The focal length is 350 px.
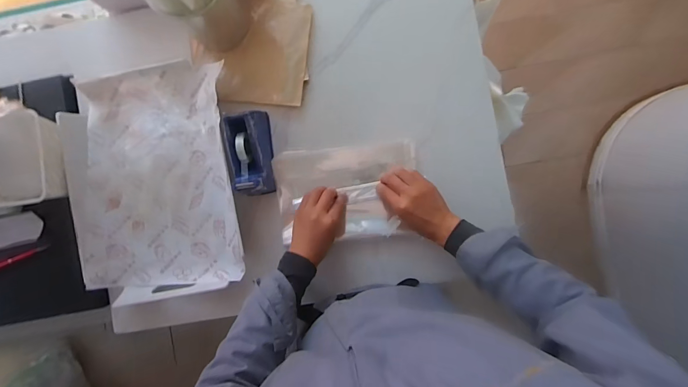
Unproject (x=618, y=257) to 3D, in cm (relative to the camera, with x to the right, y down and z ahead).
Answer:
(103.1, 24.0, 131.8)

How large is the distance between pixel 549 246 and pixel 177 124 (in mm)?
1550

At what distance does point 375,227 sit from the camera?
59.2cm

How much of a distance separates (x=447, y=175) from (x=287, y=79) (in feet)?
1.064

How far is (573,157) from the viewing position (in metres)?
1.527

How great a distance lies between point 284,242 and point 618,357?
454 mm

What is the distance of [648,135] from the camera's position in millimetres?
1242

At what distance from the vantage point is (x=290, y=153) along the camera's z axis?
0.609 meters

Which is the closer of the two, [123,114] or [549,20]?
[123,114]

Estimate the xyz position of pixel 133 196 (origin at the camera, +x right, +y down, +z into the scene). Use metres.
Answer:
(-0.370, 0.006, 0.618)

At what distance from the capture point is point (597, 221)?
4.586ft

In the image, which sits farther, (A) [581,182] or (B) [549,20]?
(B) [549,20]

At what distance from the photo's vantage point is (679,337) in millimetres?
1142

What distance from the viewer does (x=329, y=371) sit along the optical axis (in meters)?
0.335

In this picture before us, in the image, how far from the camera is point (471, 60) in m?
0.589

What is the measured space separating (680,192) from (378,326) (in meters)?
1.261

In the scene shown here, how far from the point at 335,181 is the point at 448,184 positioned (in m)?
0.198

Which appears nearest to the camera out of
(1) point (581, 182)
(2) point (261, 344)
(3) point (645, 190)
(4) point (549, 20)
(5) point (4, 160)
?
(2) point (261, 344)

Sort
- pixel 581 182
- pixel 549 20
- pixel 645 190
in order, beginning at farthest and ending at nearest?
pixel 549 20, pixel 581 182, pixel 645 190

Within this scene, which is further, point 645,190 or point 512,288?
point 645,190

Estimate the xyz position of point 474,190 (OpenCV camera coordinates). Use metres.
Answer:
(0.225, -0.005, 0.605)

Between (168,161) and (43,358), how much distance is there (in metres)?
1.461

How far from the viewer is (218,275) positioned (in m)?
0.600
